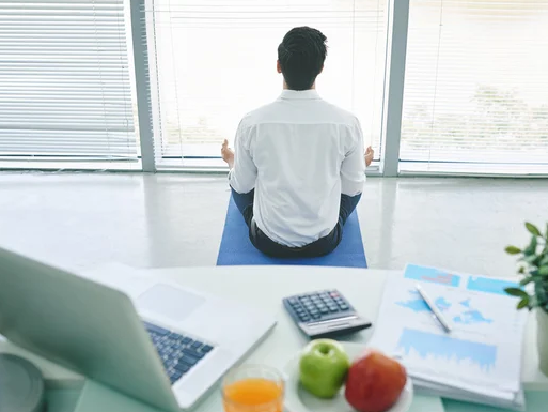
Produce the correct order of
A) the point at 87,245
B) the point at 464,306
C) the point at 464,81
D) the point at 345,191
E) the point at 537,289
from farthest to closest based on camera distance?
the point at 464,81, the point at 87,245, the point at 345,191, the point at 464,306, the point at 537,289

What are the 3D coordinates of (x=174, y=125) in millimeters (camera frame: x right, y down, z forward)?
(-601, -485, 3691)

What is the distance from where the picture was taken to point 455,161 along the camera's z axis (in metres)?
3.73

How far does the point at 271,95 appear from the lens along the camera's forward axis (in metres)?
3.56

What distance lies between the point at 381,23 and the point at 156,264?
1832 mm

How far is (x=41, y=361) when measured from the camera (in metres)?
1.08

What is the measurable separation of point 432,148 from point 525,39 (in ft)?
2.59

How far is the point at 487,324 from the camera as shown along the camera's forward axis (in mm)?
1143

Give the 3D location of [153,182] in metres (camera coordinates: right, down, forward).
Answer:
(-0.72, -0.14, 3.66)

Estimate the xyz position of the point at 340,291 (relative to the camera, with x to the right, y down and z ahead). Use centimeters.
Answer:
(14, 18, 128)

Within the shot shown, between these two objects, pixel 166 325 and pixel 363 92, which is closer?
pixel 166 325

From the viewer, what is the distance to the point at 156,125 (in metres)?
3.69

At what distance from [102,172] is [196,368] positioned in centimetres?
300

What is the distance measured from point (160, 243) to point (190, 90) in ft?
3.47

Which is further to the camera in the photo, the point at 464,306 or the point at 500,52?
the point at 500,52

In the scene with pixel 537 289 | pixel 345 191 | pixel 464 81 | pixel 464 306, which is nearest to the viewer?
pixel 537 289

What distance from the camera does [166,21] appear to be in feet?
11.3

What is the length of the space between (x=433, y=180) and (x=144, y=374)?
3074 millimetres

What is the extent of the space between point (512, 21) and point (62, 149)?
2754mm

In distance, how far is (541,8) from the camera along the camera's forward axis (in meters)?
3.32

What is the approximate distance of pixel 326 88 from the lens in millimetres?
3504

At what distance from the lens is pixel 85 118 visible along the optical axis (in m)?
3.69

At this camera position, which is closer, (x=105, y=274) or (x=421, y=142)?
(x=105, y=274)
